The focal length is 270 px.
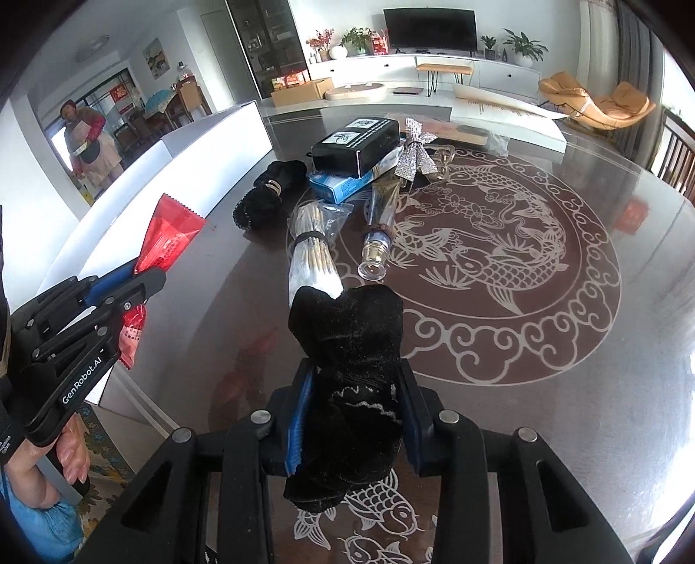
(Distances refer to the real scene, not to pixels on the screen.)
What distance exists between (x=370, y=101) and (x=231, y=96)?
107.69 inches

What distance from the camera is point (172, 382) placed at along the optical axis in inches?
7.75

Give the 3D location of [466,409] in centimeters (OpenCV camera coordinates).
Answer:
(7.3, 7.0, 14.9)

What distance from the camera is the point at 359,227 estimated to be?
252mm

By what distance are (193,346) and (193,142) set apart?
260 mm

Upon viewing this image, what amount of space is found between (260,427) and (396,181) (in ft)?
0.892

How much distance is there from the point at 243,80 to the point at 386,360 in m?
4.295

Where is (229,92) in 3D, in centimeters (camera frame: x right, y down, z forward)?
(-189.7, -321.6, 293.4)

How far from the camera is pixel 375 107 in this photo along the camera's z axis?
0.453 m

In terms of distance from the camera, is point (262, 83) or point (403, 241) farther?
point (262, 83)

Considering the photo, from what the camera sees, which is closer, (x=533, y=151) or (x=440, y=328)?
(x=440, y=328)

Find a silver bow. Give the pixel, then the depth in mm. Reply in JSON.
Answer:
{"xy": [415, 148], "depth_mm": 236}

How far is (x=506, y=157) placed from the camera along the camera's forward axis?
11.32 inches

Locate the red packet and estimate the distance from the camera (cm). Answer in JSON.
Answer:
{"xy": [170, 234], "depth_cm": 15.3}

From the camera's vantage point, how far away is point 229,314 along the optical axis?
0.225 metres

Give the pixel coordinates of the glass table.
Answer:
(543,369)

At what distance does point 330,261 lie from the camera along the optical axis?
20.2 centimetres

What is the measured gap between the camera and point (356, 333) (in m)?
0.108

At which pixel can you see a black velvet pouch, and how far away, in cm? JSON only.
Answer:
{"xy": [348, 343], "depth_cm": 10.7}

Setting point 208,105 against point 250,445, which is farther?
point 208,105

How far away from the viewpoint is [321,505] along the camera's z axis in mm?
86
